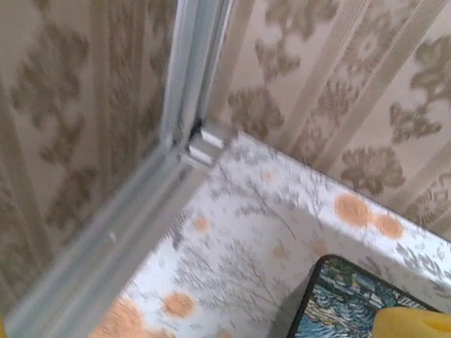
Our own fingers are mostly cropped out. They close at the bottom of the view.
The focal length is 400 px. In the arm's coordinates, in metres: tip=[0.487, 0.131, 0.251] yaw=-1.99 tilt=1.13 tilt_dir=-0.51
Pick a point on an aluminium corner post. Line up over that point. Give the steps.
Aluminium corner post: at (198, 35)
Spot straight below the gripper: below the image
Offset right in the image ≈ 0.021 m
Offset up in the image ≈ 0.314 m
Image right, in the arm's axes = (cos(yaw), sin(yaw)) = (cos(-1.99), sin(-1.99)) = (-0.407, -0.913)
Image up, in the arm's axes = (-sin(yaw), cos(yaw)) = (0.913, -0.407)
Move = offset right × image right + offset up × image up = 0.021 × (-0.407, -0.913) + 0.314 × (0.913, -0.407) = (0.278, -0.147) m
Goal = tip + move = (0.487, 0.131) + (0.278, -0.147) = (0.765, -0.016) m
Length of the move = √(0.278² + (-0.147)²) = 0.314 m
Already lined up (within 0.02 m)? 0.314 ≥ 0.02, so no
